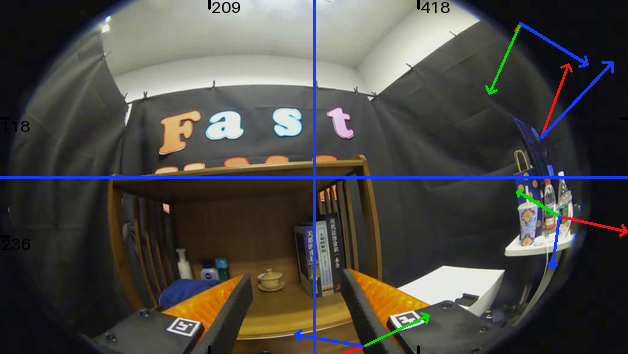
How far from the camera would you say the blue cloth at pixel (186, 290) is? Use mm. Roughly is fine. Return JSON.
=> {"value_mm": 403}
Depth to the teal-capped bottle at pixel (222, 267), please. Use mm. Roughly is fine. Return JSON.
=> {"value_mm": 557}
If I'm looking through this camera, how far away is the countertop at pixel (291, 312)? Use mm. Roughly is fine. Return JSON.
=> {"value_mm": 404}
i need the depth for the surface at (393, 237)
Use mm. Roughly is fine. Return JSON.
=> {"value_mm": 1420}
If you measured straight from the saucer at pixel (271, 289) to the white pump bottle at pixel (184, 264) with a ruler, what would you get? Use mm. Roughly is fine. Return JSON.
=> {"value_mm": 327}
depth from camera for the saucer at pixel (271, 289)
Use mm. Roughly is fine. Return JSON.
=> {"value_mm": 553}
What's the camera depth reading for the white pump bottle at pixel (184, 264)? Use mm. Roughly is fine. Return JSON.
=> {"value_mm": 513}
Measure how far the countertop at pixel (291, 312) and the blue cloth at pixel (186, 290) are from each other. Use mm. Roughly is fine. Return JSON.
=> {"value_mm": 329}
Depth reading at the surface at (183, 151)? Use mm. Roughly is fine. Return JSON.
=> {"value_mm": 1276}
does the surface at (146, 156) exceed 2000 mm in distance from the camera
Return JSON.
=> {"value": false}
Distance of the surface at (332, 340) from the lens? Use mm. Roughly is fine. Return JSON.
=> {"value_mm": 312}
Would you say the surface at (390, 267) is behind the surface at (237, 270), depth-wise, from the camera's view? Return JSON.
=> {"value": true}
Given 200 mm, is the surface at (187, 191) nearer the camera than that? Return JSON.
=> {"value": false}
